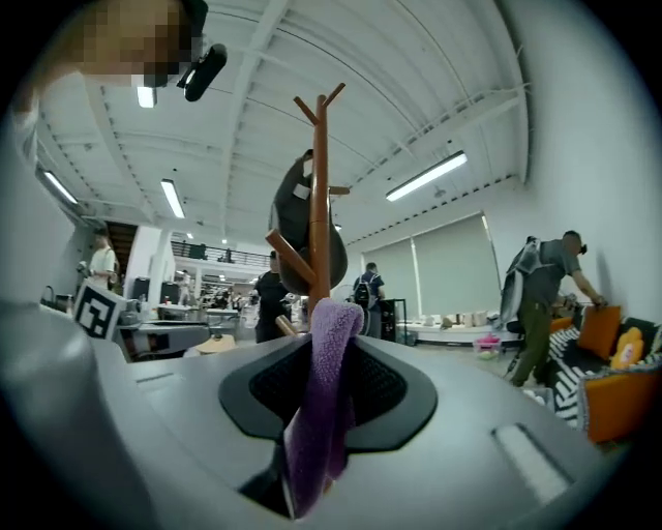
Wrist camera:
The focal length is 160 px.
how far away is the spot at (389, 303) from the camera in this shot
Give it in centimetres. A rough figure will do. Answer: 303 cm
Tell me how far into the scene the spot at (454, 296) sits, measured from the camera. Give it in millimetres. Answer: 2612 mm
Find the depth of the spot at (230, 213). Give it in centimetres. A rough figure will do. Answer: 294 cm
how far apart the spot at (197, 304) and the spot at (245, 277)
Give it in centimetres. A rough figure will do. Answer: 150 cm
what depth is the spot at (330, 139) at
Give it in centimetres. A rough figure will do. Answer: 157 cm
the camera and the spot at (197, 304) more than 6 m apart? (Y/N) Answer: N
